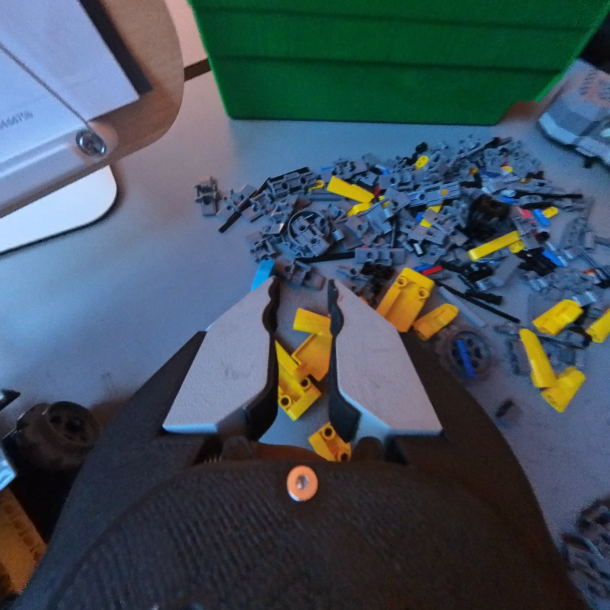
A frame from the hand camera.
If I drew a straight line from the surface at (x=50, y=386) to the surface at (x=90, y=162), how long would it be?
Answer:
About 0.134 m.
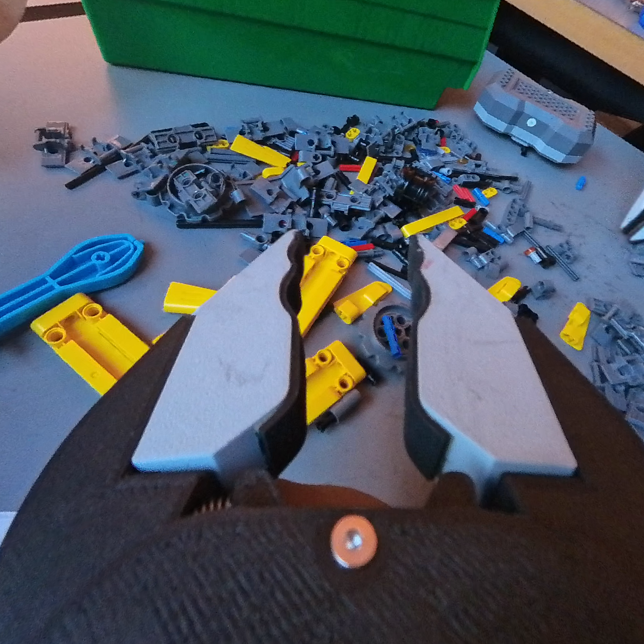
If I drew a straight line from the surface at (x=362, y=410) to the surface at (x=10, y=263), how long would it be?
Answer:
About 0.180 m.
